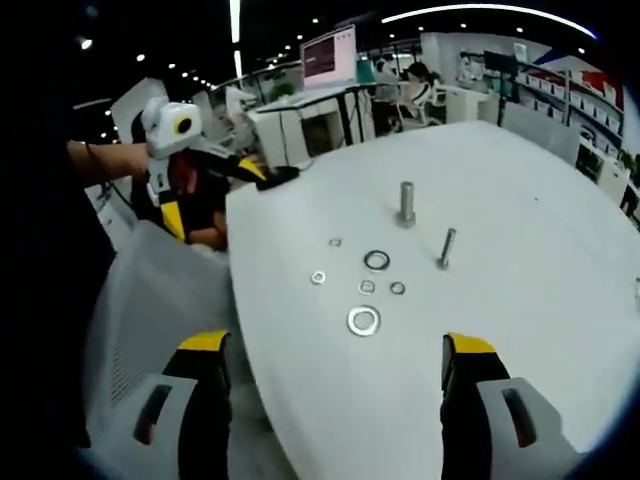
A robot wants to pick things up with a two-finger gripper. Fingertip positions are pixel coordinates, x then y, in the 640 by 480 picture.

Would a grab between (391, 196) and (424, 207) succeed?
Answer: Yes

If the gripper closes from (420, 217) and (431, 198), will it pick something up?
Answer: No

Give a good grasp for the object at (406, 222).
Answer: [[392, 206], [420, 198]]

